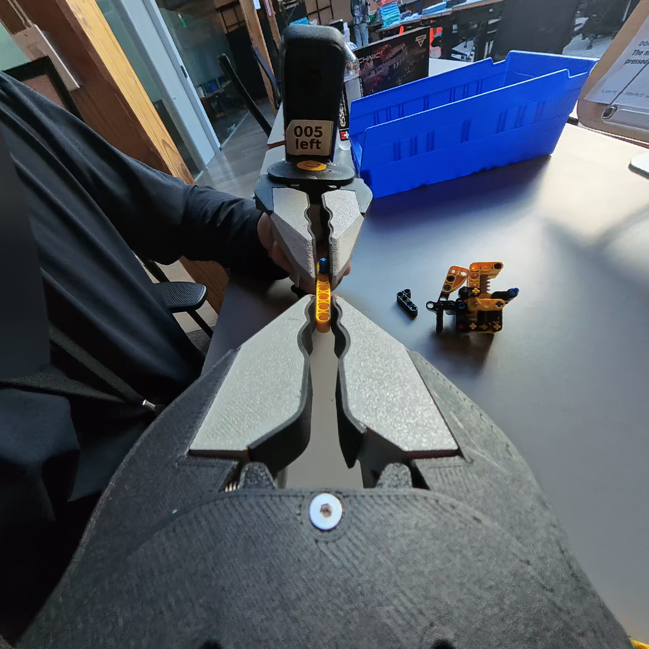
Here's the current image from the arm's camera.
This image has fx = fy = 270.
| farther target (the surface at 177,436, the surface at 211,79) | The surface at 211,79. |
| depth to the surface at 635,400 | 17 cm. |
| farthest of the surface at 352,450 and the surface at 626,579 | The surface at 626,579. |
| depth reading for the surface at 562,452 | 16 cm. |
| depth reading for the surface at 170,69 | 372 cm. |
